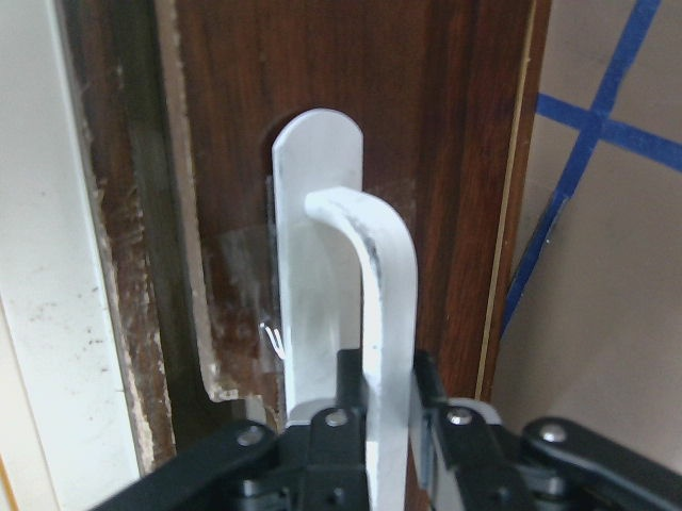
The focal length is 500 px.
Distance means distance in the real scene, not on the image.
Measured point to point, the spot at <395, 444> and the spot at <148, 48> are 0.129 m apart.
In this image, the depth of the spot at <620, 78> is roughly 0.217 m.
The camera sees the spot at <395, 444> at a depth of 0.135 m.
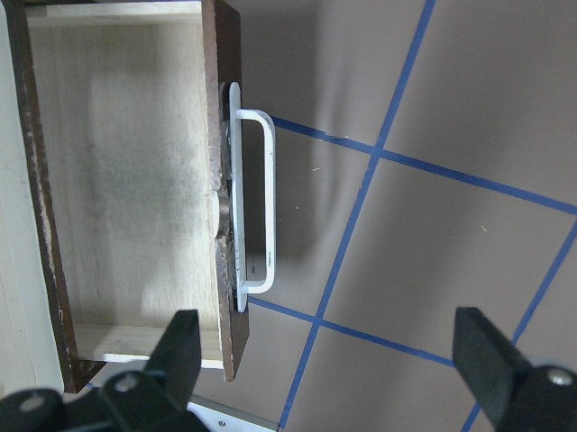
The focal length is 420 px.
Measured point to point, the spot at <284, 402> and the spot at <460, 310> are 0.529 m apart.
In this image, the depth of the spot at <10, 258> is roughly 0.314 m.
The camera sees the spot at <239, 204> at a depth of 0.362 m.
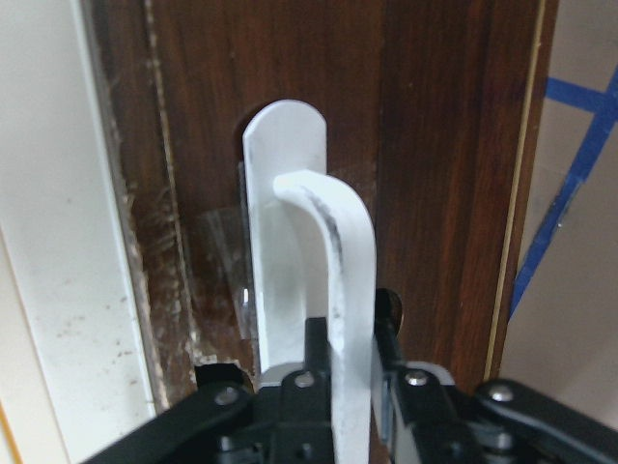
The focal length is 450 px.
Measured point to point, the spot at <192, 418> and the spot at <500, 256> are 0.199 m apart.
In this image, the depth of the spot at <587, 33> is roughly 0.206 m.
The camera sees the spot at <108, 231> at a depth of 0.125 m.
